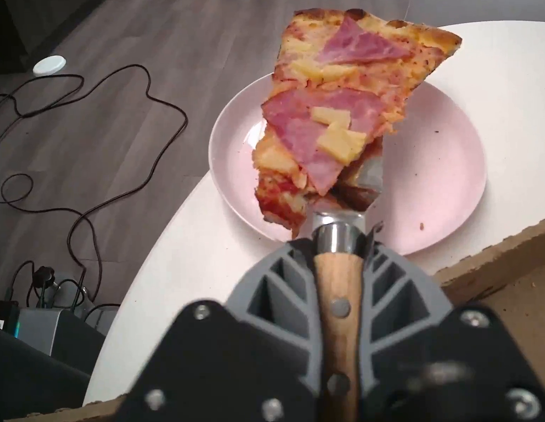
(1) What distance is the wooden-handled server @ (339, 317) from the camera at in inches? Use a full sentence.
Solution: The distance between the camera and the wooden-handled server @ (339, 317) comes out to 4.1 in.
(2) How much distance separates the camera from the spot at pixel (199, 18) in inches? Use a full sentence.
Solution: The camera sees the spot at pixel (199, 18) at a depth of 78.1 in.
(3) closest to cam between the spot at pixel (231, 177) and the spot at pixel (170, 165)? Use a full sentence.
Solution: Between the spot at pixel (231, 177) and the spot at pixel (170, 165), the lens is nearest to the spot at pixel (231, 177).
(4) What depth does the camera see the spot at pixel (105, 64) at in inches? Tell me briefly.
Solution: The spot at pixel (105, 64) sits 68.6 in from the camera.
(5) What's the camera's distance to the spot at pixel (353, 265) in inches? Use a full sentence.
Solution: The spot at pixel (353, 265) has a depth from the camera of 4.4 in.
